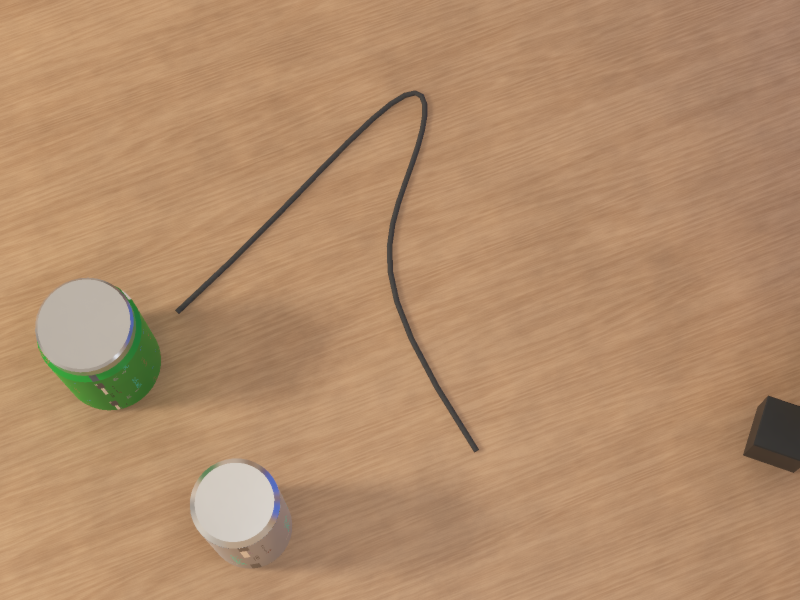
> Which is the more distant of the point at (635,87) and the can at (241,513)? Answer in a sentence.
The point at (635,87) is farther.
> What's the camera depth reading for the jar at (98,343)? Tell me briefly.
1.2m.
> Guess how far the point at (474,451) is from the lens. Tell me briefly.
Roughly 1.3m from the viewpoint.
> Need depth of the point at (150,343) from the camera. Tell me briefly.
1.2m or so.
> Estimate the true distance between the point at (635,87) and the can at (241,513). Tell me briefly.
~0.5m
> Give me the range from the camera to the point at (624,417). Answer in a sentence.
It's roughly 1.3m from the lens.
